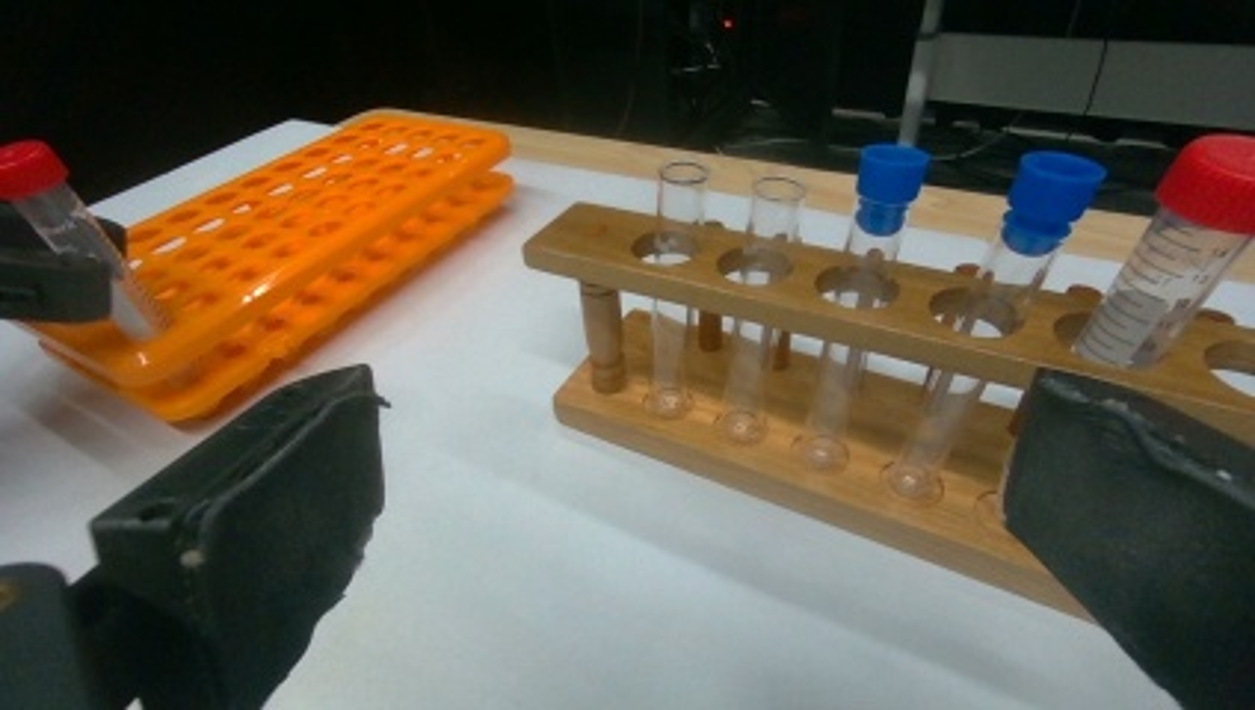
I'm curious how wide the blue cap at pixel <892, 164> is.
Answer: 1.5 centimeters
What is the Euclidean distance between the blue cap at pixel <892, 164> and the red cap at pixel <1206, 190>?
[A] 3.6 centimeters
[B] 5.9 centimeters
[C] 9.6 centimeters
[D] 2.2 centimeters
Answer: [B] 5.9 centimeters
